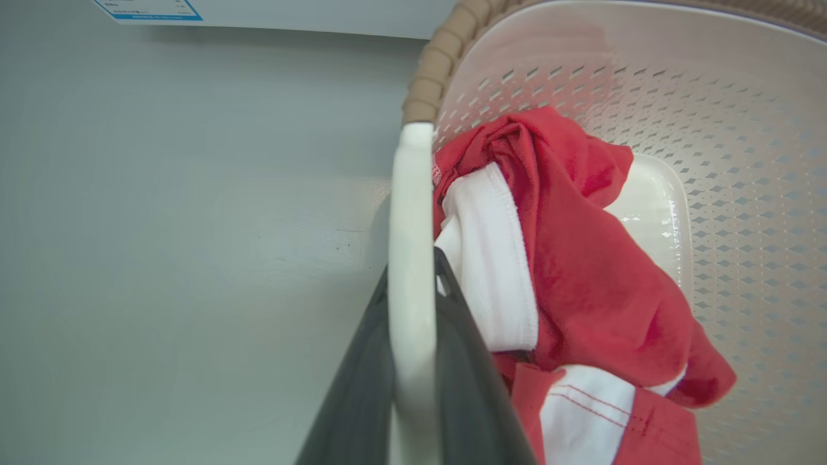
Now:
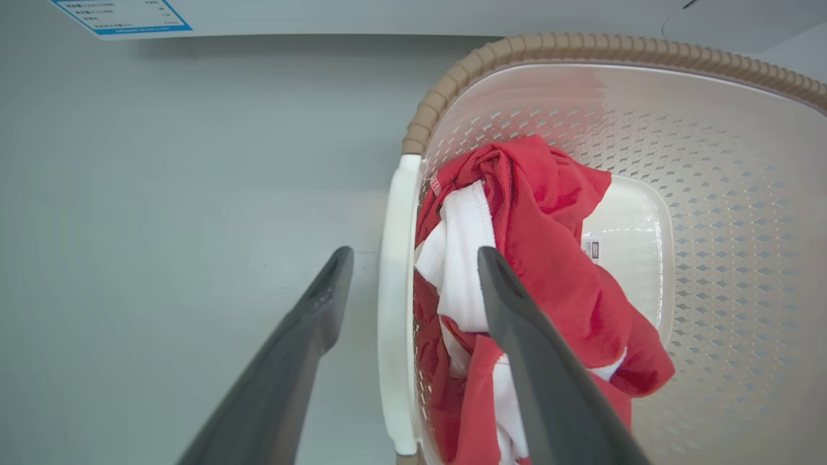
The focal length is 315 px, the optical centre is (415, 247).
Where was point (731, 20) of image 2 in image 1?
out of view
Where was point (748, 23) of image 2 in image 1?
out of view
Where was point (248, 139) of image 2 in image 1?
[227, 77]
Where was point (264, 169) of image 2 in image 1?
[245, 114]
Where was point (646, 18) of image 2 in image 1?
out of view
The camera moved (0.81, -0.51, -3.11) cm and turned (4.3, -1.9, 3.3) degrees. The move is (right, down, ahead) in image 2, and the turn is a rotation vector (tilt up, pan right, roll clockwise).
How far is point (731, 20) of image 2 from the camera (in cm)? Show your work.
In image 1: out of view, so can't triangulate
Depth ≈ 23.1 cm
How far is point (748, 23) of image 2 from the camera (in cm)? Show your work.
In image 1: out of view, so can't triangulate
Depth ≈ 23.2 cm
